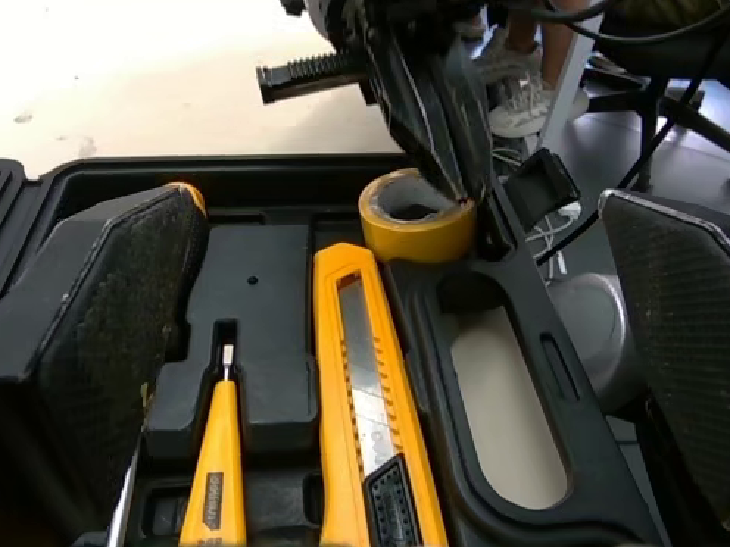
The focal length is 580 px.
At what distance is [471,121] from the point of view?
8.02 inches

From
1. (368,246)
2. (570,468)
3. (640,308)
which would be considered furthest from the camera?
(368,246)

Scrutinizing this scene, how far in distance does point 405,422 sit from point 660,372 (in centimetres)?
10.1

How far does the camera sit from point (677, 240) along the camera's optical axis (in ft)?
0.254

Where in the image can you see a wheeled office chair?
[676, 112]

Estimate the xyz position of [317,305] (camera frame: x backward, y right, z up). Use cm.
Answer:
(-20.4, -1.7, -1.1)

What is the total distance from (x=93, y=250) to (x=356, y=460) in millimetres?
114

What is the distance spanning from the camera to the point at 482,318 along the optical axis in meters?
0.217

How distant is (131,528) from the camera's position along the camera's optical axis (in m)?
0.155

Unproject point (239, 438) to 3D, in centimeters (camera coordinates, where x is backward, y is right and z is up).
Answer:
(-17.6, -3.8, -5.0)

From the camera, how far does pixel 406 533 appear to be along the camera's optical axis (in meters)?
0.151

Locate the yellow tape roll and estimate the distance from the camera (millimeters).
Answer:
[411, 219], 225 millimeters

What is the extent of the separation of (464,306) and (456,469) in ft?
0.231

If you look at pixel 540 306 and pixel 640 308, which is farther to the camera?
pixel 540 306

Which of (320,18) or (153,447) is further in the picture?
(320,18)

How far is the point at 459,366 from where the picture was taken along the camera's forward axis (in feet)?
0.668

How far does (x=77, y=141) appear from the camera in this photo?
314mm

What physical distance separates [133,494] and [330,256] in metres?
0.102

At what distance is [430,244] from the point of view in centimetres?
20.9
